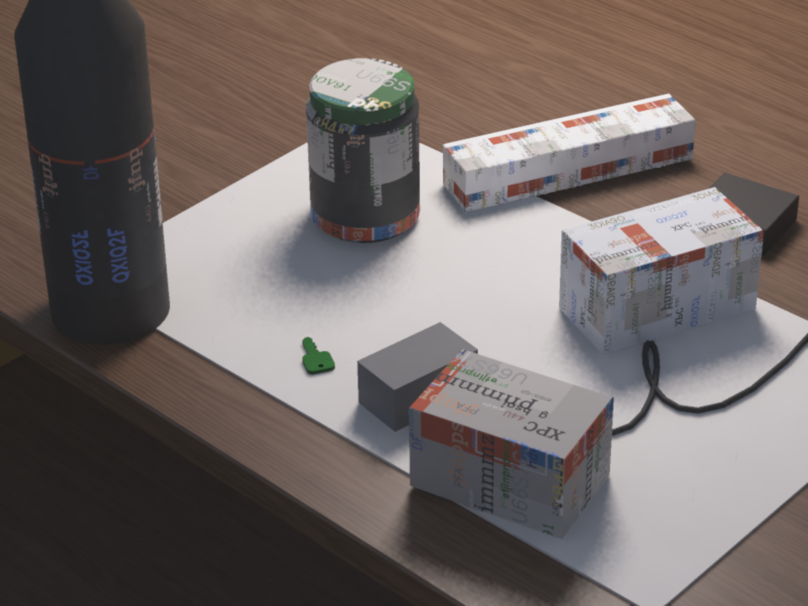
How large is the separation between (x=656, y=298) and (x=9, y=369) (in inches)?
64.52

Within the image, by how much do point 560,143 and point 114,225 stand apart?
15.37 inches

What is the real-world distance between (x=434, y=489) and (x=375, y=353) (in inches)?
4.71

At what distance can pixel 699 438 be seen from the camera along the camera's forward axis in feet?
4.849

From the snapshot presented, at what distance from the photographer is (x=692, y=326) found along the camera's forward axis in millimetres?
1579

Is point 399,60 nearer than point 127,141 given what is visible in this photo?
No

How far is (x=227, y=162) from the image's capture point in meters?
1.780

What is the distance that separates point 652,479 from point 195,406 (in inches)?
12.67

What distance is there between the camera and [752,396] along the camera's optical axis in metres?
1.514

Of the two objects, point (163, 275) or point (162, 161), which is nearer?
point (163, 275)

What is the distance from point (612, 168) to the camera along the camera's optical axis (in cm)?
174.3

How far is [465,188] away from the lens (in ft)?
5.568

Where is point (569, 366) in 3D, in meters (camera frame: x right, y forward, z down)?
(0.117, 1.546, 0.045)

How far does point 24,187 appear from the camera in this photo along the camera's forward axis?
175.3cm

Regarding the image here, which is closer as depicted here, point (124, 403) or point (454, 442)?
point (454, 442)

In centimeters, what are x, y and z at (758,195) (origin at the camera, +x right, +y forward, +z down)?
(27.5, 168.6, -8.3)

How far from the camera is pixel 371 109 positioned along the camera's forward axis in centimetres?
160.8
